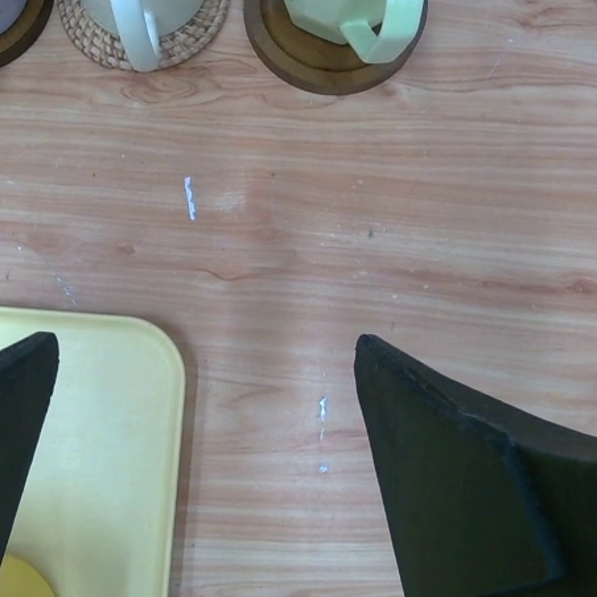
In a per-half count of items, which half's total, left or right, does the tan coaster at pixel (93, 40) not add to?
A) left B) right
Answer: B) right
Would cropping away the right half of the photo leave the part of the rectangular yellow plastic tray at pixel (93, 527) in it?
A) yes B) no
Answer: A) yes
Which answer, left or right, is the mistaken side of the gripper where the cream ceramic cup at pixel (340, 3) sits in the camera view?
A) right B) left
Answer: B) left
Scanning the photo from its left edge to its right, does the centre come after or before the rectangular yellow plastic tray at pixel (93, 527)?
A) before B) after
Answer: B) after
